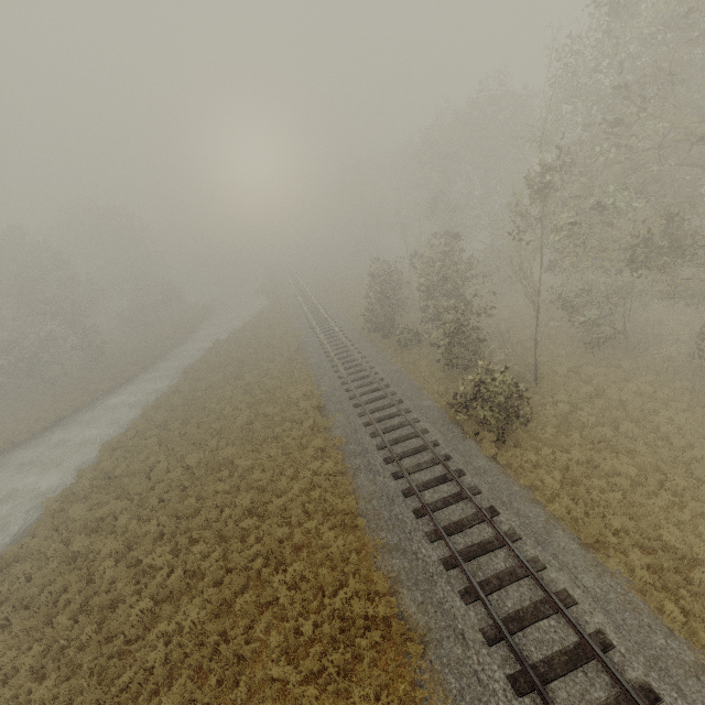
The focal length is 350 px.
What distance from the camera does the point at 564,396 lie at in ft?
54.6

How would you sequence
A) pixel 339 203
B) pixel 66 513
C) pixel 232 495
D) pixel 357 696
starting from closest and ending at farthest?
pixel 357 696 → pixel 232 495 → pixel 66 513 → pixel 339 203

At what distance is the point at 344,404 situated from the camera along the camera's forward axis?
65.0 feet

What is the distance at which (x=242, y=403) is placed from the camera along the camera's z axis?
22688 mm

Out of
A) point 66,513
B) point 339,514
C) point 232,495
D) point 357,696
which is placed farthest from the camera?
point 66,513

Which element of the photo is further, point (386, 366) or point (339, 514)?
point (386, 366)

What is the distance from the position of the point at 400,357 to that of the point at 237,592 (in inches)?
658

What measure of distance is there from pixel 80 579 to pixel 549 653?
15476 mm

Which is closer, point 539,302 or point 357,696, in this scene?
point 357,696

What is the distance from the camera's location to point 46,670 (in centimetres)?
1038

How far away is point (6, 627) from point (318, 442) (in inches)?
492

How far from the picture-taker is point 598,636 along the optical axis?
8000 mm

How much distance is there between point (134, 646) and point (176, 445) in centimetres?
1120

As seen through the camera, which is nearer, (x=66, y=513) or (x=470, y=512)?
(x=470, y=512)

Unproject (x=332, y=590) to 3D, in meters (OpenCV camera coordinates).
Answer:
(-0.62, 7.24, 10.70)

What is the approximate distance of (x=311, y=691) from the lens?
8312 millimetres

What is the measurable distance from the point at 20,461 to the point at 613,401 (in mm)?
34701

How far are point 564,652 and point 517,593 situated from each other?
4.82 ft

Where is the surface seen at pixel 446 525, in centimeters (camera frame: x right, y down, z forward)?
(304, 559, 1136)

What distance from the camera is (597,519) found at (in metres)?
10.8

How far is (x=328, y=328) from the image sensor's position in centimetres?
3262
